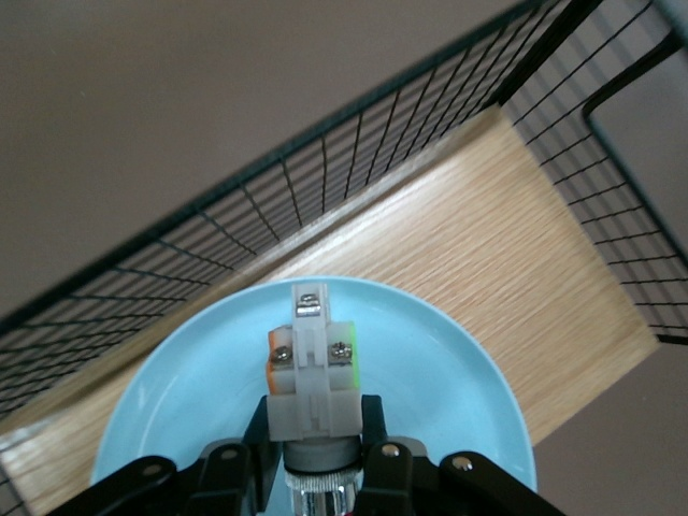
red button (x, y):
Not in this picture
front-most of pixel (x=467, y=74), pixel (x=354, y=42):
pixel (x=467, y=74)
plate pixel:
(x=453, y=367)
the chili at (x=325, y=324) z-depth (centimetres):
Not in frame
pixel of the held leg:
Not in frame
depth to pixel (x=37, y=346) (centimetres):
12.7
